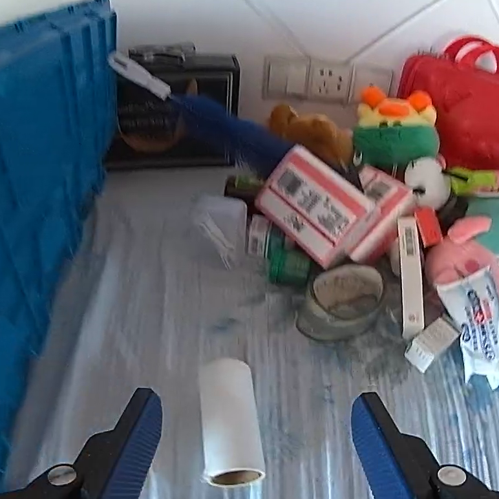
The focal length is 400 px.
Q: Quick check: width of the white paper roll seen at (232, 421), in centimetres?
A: 5 centimetres.
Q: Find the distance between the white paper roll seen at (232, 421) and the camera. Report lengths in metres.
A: 0.30 metres.
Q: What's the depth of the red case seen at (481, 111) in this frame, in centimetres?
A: 55 centimetres.
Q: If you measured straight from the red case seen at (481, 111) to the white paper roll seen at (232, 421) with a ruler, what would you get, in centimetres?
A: 64 centimetres.
